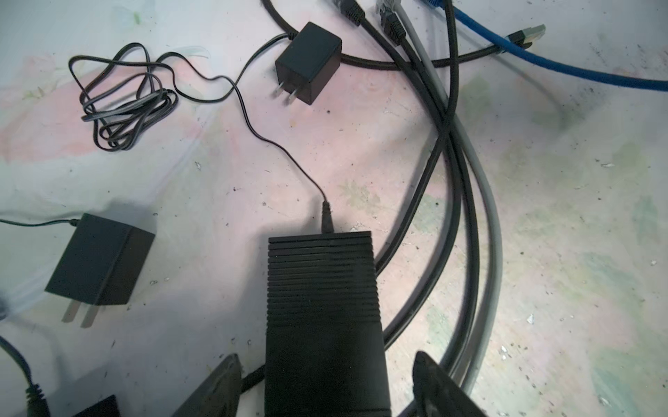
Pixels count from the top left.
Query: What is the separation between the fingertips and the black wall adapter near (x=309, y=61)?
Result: The gap is 199 mm.
